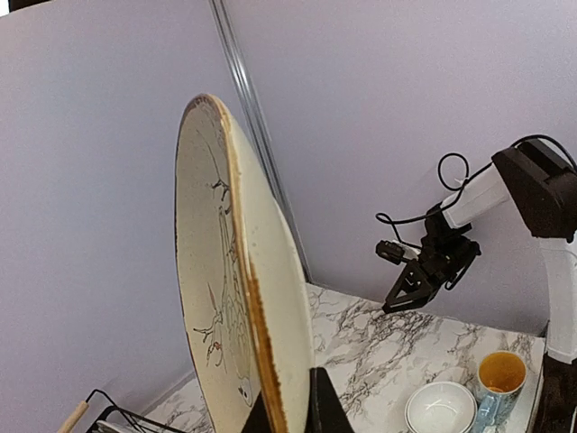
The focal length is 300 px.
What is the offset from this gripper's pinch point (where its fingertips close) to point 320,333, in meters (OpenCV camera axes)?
(0.064, 0.219, 0.625)

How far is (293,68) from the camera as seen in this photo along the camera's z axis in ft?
2.119

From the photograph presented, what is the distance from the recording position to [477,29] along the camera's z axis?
37.2 centimetres

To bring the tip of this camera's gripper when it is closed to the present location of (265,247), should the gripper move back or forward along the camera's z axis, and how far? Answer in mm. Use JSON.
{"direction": "back", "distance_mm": 20}

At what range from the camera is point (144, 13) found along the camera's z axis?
0.536m

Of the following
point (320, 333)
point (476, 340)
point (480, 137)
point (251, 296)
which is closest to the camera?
point (251, 296)

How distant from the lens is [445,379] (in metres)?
0.489

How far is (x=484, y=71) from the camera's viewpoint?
40.0 centimetres

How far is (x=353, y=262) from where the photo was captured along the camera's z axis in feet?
2.699

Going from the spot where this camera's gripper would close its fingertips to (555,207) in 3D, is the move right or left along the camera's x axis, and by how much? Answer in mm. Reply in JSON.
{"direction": "right", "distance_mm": 281}

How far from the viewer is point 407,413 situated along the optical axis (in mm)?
398

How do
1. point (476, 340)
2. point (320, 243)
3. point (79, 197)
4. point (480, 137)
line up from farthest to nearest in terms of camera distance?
1. point (320, 243)
2. point (476, 340)
3. point (79, 197)
4. point (480, 137)

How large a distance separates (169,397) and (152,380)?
0.059 metres

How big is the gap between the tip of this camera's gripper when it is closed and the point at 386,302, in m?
0.445

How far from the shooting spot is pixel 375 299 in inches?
32.68

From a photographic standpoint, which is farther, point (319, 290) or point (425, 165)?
point (319, 290)

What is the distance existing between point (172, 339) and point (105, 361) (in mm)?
178

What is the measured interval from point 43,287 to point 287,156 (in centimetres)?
66.1

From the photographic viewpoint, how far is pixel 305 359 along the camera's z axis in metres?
0.075

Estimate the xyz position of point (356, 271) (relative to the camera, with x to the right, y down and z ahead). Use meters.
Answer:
(0.174, 0.136, 0.829)

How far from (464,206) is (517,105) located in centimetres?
20.5

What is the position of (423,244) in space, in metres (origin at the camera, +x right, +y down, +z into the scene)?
(0.246, 0.040, 0.544)

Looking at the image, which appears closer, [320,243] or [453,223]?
[453,223]

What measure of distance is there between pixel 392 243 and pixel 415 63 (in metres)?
0.339

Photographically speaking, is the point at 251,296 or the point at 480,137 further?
the point at 480,137

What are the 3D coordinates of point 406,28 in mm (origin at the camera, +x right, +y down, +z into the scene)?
(203, -351, 448)

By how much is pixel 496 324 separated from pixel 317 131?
63.2cm
